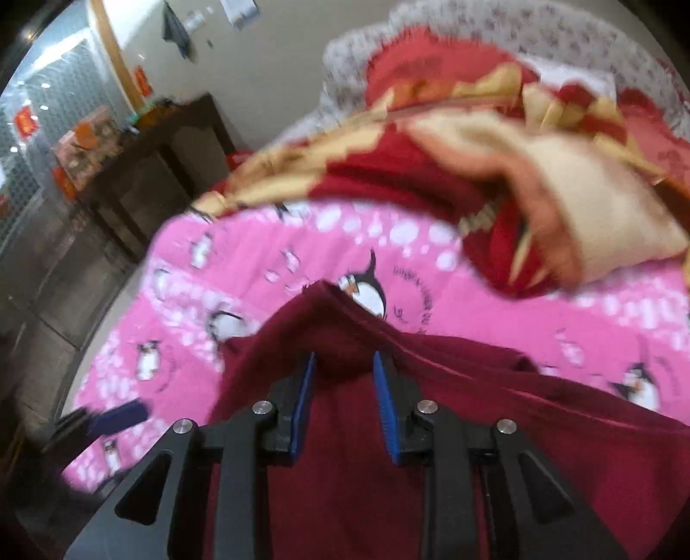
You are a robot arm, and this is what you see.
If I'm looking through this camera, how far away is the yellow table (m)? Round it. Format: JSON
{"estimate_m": null}
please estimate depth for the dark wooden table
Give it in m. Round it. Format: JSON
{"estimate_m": 0.95}
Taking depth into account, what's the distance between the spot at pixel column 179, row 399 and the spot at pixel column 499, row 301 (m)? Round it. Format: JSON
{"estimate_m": 0.25}
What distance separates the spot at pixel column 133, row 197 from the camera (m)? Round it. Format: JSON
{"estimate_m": 1.54}
